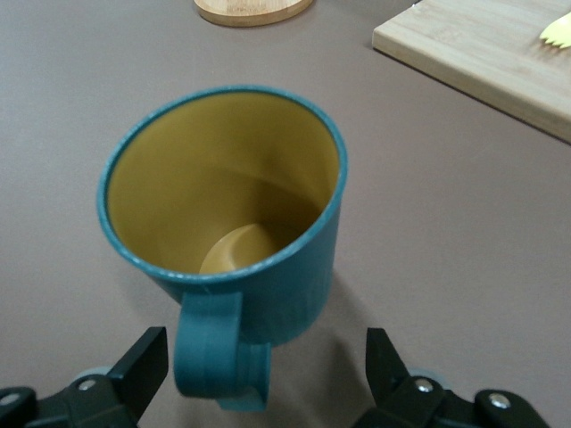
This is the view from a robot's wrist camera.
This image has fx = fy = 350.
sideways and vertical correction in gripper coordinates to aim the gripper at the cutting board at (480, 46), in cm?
17 cm right, 19 cm up

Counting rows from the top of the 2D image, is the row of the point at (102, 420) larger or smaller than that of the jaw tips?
larger

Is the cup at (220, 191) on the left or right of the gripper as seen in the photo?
left

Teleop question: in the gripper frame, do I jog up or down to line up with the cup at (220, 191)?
up

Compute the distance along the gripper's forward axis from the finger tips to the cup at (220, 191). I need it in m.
0.02 m

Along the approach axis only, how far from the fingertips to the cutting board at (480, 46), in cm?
13 cm

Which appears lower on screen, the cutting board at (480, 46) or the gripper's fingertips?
the gripper's fingertips

